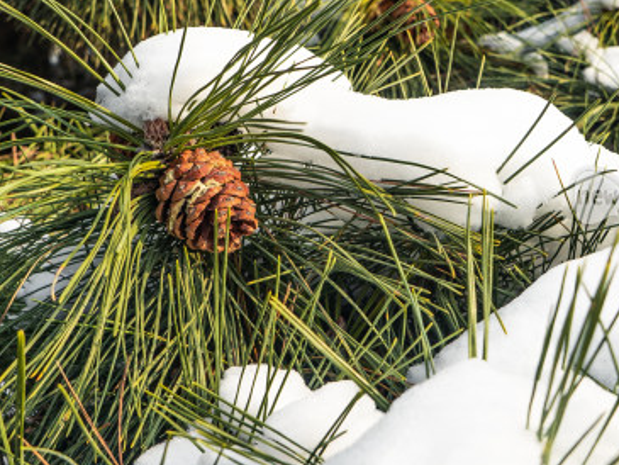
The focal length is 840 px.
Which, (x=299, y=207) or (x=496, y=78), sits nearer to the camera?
(x=299, y=207)

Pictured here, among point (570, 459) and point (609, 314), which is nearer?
point (570, 459)

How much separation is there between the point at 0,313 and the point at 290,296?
21 cm

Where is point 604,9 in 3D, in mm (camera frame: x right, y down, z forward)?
(386, -293, 1103)

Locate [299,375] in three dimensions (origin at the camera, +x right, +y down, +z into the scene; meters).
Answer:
(-0.01, 0.08, 0.48)

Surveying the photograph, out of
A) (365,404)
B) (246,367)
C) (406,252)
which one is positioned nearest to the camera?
(365,404)

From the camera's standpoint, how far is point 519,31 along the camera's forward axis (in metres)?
1.14

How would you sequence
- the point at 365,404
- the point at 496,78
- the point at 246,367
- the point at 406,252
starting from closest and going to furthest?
the point at 365,404
the point at 246,367
the point at 406,252
the point at 496,78

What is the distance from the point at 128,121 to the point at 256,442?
0.26 m

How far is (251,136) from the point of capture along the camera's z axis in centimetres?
54

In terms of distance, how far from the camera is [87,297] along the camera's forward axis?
50cm

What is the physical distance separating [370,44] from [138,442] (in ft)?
0.94

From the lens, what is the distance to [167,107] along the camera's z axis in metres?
0.55

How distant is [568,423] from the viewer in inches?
13.4

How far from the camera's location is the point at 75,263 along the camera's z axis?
0.59 meters

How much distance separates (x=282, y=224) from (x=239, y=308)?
68 millimetres

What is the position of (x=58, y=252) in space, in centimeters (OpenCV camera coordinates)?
(-18, 1, 60)

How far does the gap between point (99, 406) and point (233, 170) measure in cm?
17

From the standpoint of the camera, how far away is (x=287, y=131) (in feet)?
1.77

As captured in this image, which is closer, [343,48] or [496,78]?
[343,48]

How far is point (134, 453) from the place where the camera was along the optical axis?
0.52 m

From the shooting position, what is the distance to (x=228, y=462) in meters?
0.39

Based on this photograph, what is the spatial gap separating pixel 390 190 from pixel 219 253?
120 mm
